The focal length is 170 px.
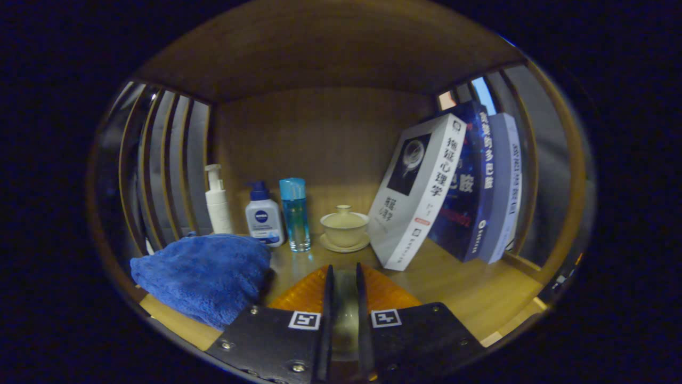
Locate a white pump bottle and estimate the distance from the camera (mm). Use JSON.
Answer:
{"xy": [217, 200], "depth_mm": 256}

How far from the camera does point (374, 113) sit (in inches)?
12.86

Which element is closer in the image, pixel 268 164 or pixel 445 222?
pixel 445 222

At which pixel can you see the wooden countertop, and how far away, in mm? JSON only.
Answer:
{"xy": [469, 294], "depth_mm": 133}

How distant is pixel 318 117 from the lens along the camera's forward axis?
1.046 feet

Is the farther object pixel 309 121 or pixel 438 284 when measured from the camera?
pixel 309 121

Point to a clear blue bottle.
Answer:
[294,213]

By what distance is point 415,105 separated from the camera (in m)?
0.33

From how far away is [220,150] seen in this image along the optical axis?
30.8cm

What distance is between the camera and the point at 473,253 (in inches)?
7.66

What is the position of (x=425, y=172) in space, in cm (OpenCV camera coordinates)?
(10.0, -3.8, 19.5)

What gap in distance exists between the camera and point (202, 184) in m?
0.28

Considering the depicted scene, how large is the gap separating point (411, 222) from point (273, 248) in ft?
0.79

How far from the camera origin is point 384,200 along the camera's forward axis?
0.956 ft

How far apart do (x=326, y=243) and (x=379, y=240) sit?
8.5 centimetres

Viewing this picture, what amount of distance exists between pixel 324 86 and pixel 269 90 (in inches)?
4.78

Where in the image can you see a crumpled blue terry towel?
(205, 277)

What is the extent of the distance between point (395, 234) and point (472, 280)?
0.442 feet

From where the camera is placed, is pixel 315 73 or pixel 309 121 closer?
pixel 315 73

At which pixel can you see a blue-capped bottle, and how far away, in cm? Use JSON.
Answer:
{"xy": [262, 215], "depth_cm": 27.4}

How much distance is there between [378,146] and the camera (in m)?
0.34

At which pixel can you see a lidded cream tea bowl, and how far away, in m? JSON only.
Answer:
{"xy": [344, 229], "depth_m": 0.246}

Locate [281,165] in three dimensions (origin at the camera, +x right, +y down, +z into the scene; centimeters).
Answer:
(-12.7, -7.8, 33.1)
